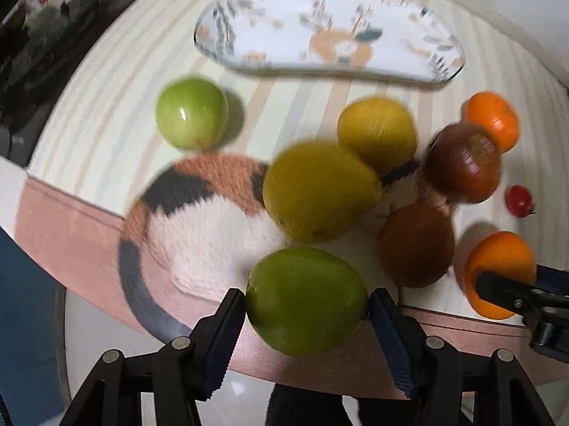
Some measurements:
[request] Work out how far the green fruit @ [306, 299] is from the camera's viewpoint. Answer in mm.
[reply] The green fruit @ [306, 299] is at a depth of 99 millimetres.
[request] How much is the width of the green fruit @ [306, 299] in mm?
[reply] A grasp on the green fruit @ [306, 299] requires a jaw opening of about 53 millimetres.
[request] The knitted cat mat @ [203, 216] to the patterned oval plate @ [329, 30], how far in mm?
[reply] Between the knitted cat mat and the patterned oval plate, the distance is 224 millimetres.
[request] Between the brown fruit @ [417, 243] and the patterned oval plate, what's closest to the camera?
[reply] Comparing how far the brown fruit @ [417, 243] and the patterned oval plate are from the camera, the nearer is the brown fruit.
